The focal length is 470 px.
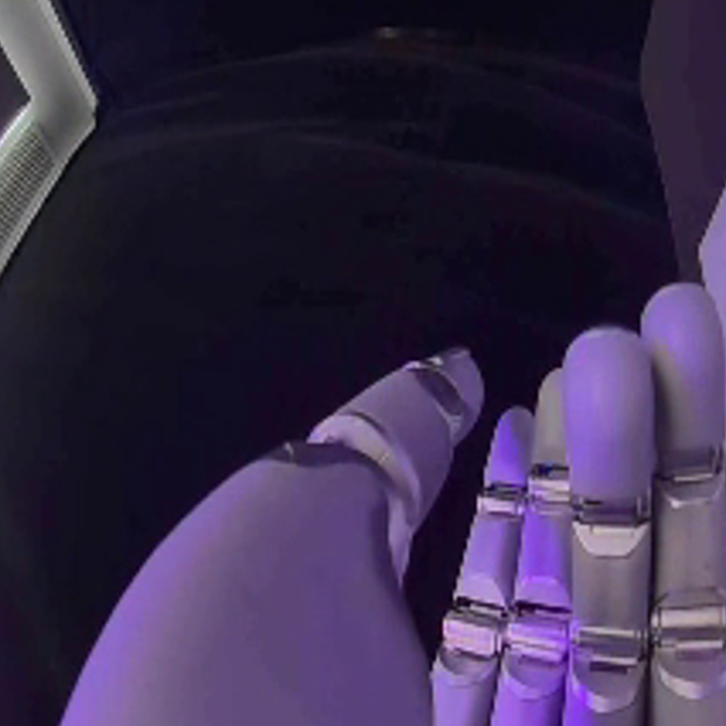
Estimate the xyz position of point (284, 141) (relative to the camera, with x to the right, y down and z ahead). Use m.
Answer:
(-0.172, -0.401, 1.023)

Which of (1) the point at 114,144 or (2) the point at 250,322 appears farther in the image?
(1) the point at 114,144

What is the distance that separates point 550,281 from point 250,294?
495 millimetres

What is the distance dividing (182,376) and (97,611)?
0.337 m

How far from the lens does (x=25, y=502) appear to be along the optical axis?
2.421 feet

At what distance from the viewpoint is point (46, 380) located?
2.863 feet

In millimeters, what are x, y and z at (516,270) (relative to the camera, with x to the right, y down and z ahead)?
(239, -125, 725)

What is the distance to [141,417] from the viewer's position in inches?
29.54

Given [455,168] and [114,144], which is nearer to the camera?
[455,168]

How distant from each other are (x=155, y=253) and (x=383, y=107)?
54.2 cm

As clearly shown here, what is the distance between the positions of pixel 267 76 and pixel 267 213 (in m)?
0.487

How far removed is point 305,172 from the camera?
94.9 cm

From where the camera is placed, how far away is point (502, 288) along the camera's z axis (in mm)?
713

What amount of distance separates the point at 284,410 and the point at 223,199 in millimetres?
478

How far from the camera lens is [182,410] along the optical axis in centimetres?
73.3

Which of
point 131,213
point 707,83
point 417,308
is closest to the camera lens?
point 707,83

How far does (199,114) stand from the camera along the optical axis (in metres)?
1.195

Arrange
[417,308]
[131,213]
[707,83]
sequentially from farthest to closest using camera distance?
[131,213], [417,308], [707,83]

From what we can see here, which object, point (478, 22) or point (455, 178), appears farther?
point (478, 22)

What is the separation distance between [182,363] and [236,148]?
0.486 m

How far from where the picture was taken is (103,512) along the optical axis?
2.237ft

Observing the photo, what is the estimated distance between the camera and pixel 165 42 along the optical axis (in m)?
1.298

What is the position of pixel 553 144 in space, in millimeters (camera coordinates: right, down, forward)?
(363, -364, 869)
